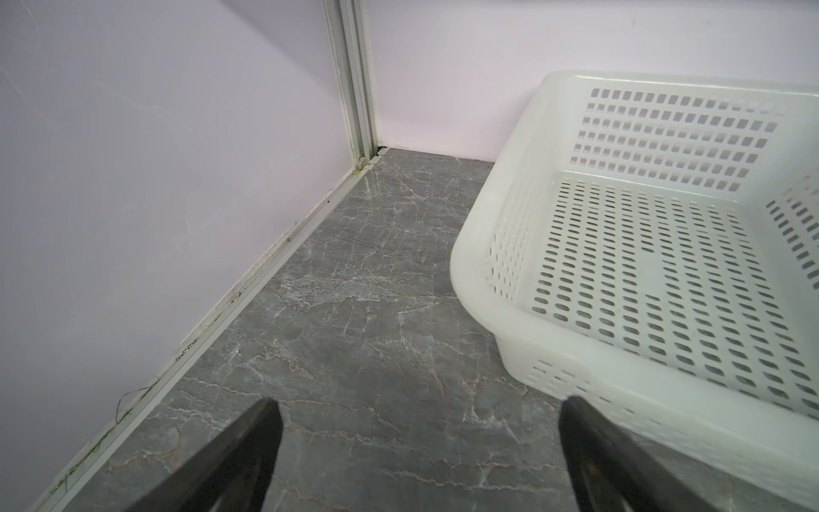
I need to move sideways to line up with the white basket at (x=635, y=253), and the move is 20.7 cm to the right.
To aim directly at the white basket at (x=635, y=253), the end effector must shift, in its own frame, down.
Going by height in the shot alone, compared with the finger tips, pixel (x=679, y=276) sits higher.
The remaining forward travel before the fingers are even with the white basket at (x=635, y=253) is 17.4 cm.
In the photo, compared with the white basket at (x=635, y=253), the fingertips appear lower.
